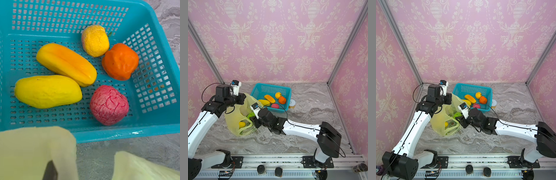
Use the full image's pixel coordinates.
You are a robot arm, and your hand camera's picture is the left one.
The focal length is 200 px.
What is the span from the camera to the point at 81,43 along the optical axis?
1.539ft

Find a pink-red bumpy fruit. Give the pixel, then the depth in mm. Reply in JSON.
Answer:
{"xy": [109, 104], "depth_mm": 374}

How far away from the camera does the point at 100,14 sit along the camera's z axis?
43.2cm

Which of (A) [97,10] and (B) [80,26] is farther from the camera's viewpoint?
(B) [80,26]

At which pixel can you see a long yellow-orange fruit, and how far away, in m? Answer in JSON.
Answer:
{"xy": [66, 63], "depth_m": 0.382}

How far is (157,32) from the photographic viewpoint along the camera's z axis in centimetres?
42.9

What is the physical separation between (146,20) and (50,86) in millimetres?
257

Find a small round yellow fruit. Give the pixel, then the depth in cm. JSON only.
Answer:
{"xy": [95, 40], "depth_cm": 41.7}

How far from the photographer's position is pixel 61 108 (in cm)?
40.1

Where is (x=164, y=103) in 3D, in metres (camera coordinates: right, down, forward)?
(0.136, 0.020, 0.415)

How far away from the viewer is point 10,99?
1.194 ft

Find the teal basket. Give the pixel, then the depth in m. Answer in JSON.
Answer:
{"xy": [161, 128], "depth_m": 0.344}

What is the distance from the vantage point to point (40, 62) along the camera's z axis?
390 mm

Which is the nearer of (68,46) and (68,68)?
(68,68)

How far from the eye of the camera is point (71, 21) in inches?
16.68

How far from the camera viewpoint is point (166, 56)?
41.1 centimetres

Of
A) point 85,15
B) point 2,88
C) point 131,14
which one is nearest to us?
point 2,88

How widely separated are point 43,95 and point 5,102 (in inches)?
3.06

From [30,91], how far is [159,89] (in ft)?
0.823

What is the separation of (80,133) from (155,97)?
7.95 inches

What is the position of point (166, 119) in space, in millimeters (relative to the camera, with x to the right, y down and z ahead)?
(136, 47, 410)

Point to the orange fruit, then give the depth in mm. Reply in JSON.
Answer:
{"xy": [119, 61], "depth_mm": 415}
